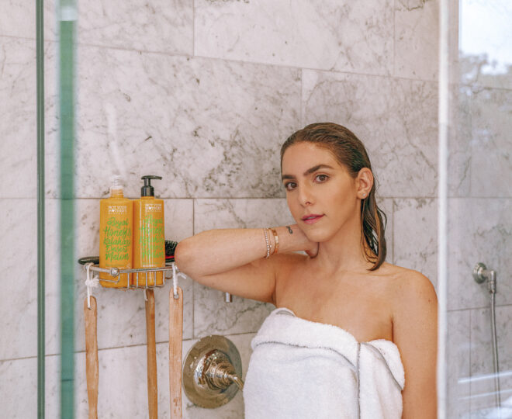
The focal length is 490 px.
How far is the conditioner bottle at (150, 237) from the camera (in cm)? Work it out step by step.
Endpoints: (150, 175), (148, 286)
Actual size ≈ 26.0 cm
Size in pixels = √((150 − 148)² + (286 − 175)²) = 111 px
Distance = focal length × actual size ÷ size in pixels = 490 × 26.0 ÷ 111 = 114.8 cm
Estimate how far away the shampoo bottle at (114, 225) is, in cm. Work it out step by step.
Endpoints: (116, 175), (116, 288)
Actual size ≈ 25.7 cm
Size in pixels = 288 − 175 = 113 px
Distance = focal length × actual size ÷ size in pixels = 490 × 25.7 ÷ 113 = 111.4 cm
